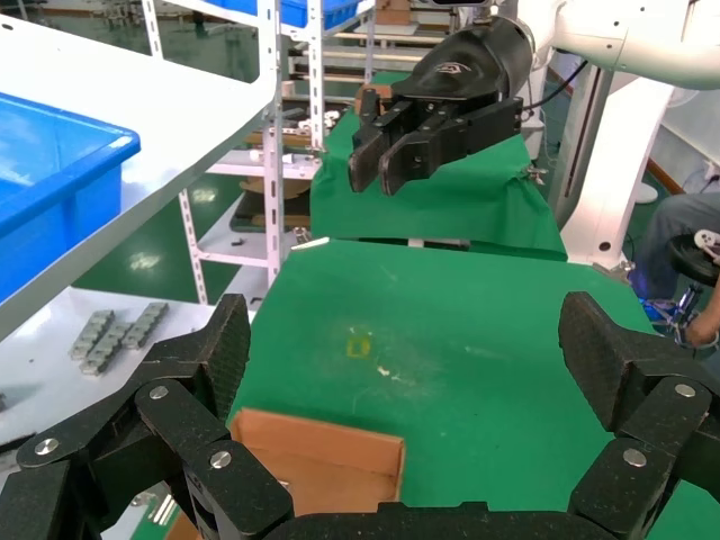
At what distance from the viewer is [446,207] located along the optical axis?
4.664ft

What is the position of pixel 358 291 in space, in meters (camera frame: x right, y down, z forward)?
(-0.002, 0.036, 0.804)

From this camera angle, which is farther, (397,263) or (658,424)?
(397,263)

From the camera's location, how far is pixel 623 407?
0.121 meters

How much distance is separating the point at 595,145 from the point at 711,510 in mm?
1532

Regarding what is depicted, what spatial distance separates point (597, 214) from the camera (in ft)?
6.165

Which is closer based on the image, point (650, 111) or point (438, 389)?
point (438, 389)

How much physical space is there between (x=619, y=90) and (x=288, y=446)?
169.2cm

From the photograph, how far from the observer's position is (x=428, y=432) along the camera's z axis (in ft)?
1.878

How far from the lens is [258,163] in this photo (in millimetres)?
1551

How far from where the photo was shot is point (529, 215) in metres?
1.344

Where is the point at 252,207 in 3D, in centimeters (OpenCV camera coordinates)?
(-44.1, -25.6, 202.5)

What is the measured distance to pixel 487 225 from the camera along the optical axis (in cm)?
142.7

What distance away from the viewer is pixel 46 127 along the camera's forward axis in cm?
39.0

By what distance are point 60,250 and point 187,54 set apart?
4.862 m

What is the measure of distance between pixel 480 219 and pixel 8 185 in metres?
1.205

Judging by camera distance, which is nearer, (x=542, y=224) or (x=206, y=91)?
(x=206, y=91)

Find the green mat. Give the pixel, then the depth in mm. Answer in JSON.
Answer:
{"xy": [453, 336], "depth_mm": 717}
